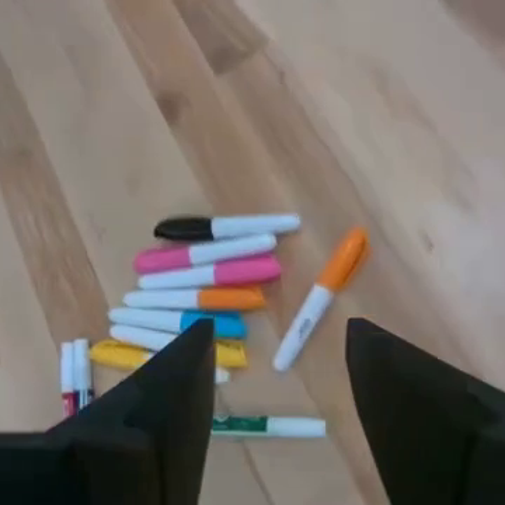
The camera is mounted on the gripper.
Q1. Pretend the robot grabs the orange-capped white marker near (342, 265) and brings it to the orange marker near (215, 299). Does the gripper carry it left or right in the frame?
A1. left

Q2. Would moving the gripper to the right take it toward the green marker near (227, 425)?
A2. No

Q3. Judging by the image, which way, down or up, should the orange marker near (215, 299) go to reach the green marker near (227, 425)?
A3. down

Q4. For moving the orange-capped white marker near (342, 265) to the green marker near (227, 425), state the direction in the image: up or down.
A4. down

